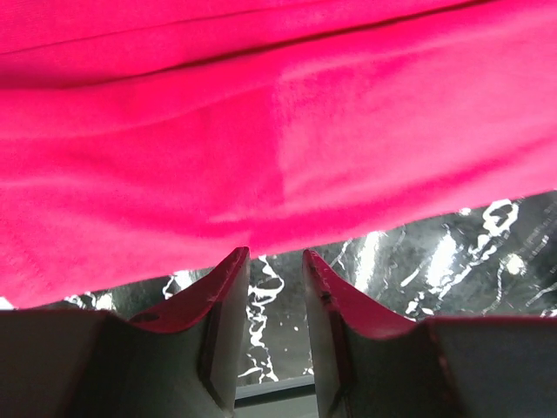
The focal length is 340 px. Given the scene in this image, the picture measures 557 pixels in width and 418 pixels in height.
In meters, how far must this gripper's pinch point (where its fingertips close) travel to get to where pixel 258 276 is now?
0.066

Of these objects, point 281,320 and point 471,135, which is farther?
point 281,320

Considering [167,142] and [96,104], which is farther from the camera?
[167,142]

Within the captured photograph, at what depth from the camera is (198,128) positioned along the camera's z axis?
0.143 metres

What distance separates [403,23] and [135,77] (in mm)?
104

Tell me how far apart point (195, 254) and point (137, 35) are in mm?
109

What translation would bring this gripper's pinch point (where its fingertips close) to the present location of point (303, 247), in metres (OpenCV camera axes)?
(0.015, 0.001, 0.046)

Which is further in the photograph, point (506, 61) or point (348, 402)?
point (506, 61)

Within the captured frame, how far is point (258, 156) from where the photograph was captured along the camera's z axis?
0.513 ft

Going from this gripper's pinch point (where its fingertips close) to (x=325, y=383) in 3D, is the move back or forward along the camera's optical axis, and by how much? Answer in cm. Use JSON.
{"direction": "back", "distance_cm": 7.3}

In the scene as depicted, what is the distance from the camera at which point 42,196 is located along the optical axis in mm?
147

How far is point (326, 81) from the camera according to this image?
13.9 centimetres

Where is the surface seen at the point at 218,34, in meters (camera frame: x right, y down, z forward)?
(-0.022, -0.064, 0.122)

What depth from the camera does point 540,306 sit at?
30.8 centimetres

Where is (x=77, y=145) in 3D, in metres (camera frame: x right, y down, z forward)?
(-0.083, -0.027, 0.138)

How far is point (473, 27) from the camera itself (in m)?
0.135

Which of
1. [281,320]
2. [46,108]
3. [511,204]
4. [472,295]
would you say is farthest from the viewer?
[472,295]

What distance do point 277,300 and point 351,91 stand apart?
14.4 cm

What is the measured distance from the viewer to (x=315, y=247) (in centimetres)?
20.4

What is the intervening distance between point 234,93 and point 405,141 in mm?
87

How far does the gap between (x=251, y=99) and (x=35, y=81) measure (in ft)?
0.256

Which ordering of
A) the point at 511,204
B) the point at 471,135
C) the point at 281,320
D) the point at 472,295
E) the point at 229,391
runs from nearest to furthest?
the point at 229,391, the point at 471,135, the point at 511,204, the point at 281,320, the point at 472,295

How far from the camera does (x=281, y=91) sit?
0.454 ft

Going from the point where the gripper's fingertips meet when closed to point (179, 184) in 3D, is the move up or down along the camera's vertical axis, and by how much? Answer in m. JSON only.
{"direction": "up", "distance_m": 0.032}

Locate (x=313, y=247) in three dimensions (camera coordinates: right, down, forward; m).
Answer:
(0.020, 0.021, 0.203)

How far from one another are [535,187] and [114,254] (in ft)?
0.795

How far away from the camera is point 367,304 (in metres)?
0.085
